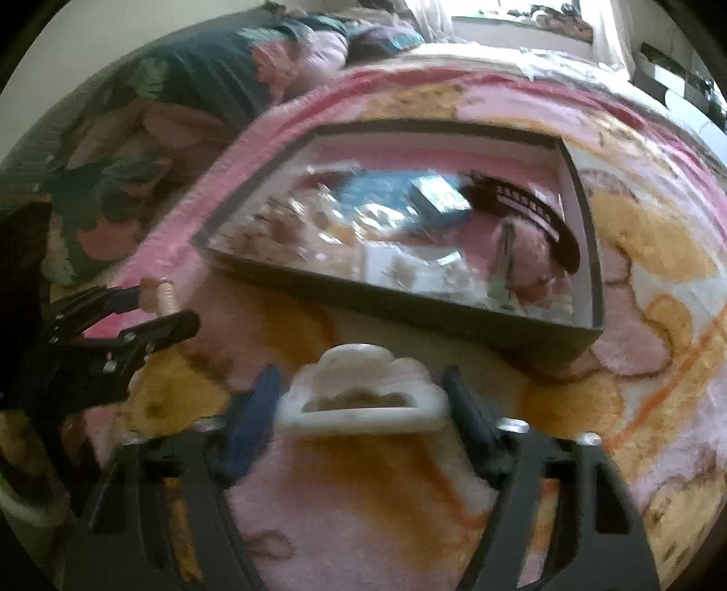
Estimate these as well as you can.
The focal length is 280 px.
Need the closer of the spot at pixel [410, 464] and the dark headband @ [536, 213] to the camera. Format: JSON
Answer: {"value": "spot at pixel [410, 464]"}
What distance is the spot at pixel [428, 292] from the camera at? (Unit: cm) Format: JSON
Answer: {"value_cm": 15.3}
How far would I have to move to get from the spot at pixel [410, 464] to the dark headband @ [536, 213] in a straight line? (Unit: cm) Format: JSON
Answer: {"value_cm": 16.6}
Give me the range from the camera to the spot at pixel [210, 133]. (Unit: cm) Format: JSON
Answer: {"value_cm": 44.1}
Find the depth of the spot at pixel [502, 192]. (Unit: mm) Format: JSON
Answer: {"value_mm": 168}
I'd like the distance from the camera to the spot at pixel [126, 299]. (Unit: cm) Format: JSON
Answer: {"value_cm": 16.3}
